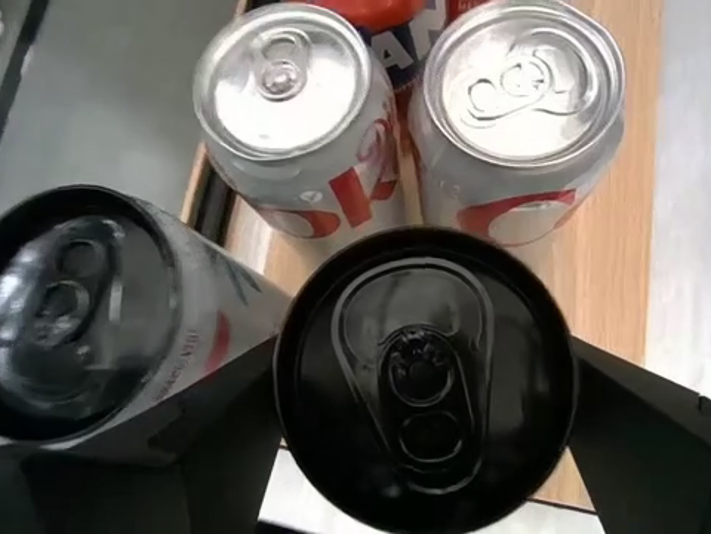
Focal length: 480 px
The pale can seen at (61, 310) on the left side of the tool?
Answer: yes
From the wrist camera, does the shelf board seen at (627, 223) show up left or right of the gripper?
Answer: right
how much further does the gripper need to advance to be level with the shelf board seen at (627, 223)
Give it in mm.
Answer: ~135 mm
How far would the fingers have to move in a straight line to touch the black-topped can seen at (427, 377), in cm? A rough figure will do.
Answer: ~2 cm
